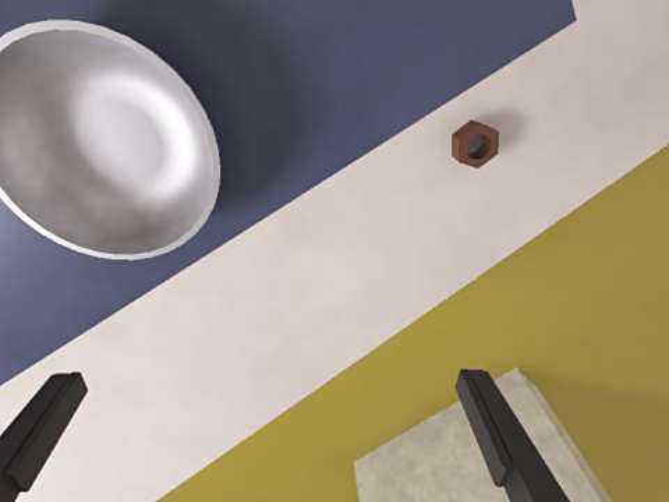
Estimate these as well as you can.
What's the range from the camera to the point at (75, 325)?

9.3 in

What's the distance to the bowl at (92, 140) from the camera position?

7.0 in

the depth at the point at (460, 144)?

7.4 in

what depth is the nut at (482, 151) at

7.8 in

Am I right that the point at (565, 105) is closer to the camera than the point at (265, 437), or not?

Yes

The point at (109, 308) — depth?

9.1 in

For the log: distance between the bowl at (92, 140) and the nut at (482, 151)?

7.5 in

